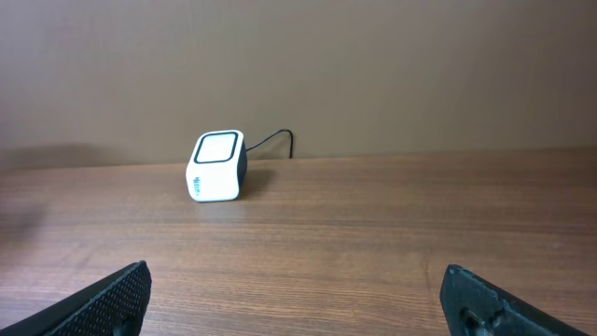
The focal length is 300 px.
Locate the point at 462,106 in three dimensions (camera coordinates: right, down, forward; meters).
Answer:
(0.302, -0.109, 0.545)

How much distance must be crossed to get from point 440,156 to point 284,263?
0.377 meters

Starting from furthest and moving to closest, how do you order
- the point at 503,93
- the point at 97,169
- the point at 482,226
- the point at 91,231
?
the point at 97,169 → the point at 503,93 → the point at 91,231 → the point at 482,226

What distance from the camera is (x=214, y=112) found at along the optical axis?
63.0 centimetres

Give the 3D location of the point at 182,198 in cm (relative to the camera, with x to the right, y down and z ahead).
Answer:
(-20.3, 5.6, 54.1)

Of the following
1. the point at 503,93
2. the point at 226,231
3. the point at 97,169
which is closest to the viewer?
the point at 226,231

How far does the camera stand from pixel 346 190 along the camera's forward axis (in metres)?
0.495

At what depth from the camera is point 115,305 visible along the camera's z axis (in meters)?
0.077

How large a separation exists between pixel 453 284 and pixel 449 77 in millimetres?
529

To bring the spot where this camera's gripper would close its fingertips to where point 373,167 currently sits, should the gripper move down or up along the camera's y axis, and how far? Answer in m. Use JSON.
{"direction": "up", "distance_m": 0.034}

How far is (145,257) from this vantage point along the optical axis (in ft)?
1.324

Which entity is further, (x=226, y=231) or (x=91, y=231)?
(x=91, y=231)

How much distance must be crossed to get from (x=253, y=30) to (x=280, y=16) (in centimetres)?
5.6

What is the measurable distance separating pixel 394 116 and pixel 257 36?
0.959 feet

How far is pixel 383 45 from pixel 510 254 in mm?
371

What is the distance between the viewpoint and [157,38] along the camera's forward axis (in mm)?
582

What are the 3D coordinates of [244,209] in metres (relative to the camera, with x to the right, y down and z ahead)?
(-0.081, 0.067, 0.480)

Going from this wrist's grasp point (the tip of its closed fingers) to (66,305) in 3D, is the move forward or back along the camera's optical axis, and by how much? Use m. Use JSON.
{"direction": "back", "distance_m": 0.030}

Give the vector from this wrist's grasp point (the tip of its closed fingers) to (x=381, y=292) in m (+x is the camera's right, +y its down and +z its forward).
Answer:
(0.087, 0.093, 0.213)

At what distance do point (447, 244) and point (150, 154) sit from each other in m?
0.634

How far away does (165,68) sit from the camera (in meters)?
0.605

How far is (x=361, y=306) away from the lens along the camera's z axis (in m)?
0.296

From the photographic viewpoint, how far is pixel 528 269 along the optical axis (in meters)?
0.312

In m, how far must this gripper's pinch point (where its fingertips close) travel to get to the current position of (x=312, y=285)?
0.251

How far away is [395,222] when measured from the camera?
0.407m

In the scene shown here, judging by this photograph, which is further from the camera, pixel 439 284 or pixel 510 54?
pixel 510 54

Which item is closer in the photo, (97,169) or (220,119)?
(220,119)
